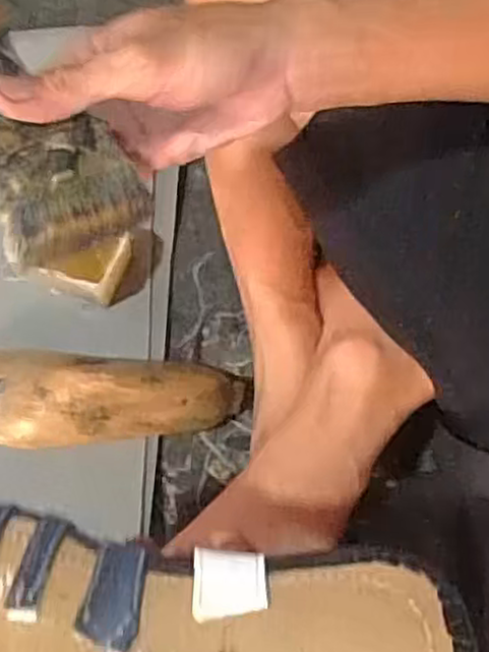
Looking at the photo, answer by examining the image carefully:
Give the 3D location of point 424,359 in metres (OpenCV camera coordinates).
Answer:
(0.118, 0.021, 0.491)

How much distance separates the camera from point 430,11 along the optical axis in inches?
13.64

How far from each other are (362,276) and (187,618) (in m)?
0.31

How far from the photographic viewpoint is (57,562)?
27.0 centimetres

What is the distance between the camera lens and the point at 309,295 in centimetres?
54.8

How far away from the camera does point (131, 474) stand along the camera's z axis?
23.05 inches

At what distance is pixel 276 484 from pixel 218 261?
0.26 meters

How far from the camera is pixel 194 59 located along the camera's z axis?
0.993 ft

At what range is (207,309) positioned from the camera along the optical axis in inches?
25.36

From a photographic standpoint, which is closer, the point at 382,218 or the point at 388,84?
the point at 388,84

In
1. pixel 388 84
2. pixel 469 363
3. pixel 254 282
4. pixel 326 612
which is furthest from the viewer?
pixel 254 282

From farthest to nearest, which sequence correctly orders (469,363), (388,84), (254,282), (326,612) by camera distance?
1. (254,282)
2. (469,363)
3. (388,84)
4. (326,612)

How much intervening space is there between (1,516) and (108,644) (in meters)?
0.07

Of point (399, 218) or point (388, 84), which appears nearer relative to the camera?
point (388, 84)

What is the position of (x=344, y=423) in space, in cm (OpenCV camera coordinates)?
(6.4, 6.3, 48.5)

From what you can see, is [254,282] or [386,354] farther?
[254,282]

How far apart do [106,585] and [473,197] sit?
1.195 feet

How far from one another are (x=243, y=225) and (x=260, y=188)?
0.102 feet

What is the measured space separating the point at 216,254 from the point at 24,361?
0.20 m

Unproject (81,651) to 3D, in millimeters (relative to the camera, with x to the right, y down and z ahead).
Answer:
(-56, 110, 245)

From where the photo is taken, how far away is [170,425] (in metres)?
0.58

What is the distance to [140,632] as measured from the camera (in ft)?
0.81

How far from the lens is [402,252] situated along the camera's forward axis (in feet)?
1.68
